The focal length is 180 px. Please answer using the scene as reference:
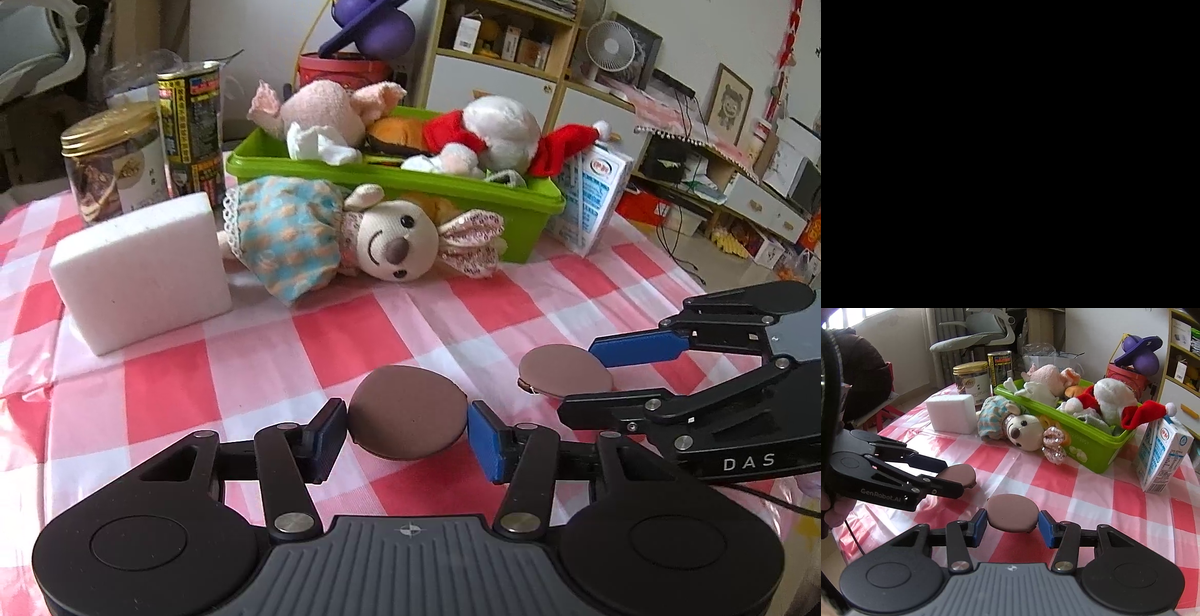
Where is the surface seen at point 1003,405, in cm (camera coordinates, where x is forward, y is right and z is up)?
(26.6, -1.3, 10.7)

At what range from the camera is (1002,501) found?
5.79 inches

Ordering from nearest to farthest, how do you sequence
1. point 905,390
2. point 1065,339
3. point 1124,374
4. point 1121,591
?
point 1121,591 < point 1124,374 < point 1065,339 < point 905,390

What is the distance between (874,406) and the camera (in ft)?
2.450

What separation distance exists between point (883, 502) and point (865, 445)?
87 mm

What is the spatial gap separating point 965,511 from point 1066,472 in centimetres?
14.3

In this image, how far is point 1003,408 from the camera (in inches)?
10.45

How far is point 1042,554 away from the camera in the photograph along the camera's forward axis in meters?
0.158

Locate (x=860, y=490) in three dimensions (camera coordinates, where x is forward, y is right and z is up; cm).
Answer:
(9.0, -10.5, -1.2)

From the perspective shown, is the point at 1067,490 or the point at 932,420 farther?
the point at 932,420

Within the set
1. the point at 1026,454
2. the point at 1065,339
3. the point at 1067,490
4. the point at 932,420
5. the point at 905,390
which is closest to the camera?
the point at 1067,490

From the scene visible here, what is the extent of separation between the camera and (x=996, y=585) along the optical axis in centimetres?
4.7

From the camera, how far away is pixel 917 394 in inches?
58.33

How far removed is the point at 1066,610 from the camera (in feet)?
0.118

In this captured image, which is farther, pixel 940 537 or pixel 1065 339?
pixel 1065 339

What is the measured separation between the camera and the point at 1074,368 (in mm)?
975

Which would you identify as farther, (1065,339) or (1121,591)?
(1065,339)

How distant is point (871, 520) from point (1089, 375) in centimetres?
145.3

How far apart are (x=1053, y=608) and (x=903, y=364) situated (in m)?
1.850

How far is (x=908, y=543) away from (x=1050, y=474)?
195mm

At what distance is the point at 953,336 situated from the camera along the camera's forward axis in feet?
3.882

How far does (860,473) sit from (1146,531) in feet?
0.956

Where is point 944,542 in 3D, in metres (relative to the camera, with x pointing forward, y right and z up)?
(0.086, -0.037, -0.038)
